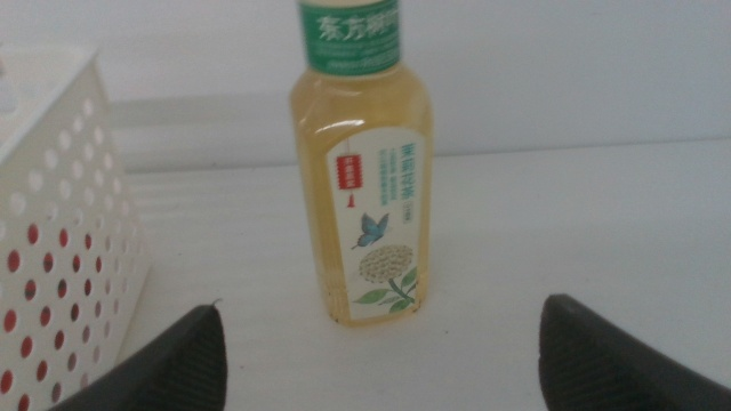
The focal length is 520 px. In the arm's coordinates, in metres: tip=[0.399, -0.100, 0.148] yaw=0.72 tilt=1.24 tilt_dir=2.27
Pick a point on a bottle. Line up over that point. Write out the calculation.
Bottle: at (364, 195)
Spot straight below the gripper: below the image
Error right in the image ≈ -0.003 m
Error up in the image ≈ 0.108 m
Image right, in the arm's axes = (cos(yaw), sin(yaw)) = (cos(0.72), sin(0.72)) = (0.752, 0.659)
Image up, in the arm's axes = (-sin(yaw), cos(yaw)) = (-0.659, 0.752)
Move = error right · image right + error up · image up = -0.003 · (0.752, 0.659) + 0.108 · (-0.659, 0.752) = (-0.073, 0.079) m
New position = tip + move = (0.399, -0.100) + (-0.073, 0.079) = (0.326, -0.021) m
Distance to move = √((-0.073)² + 0.079²) = 0.108 m
Lined up before the move (within 0.02 m)? 0.108 ≥ 0.02, so no
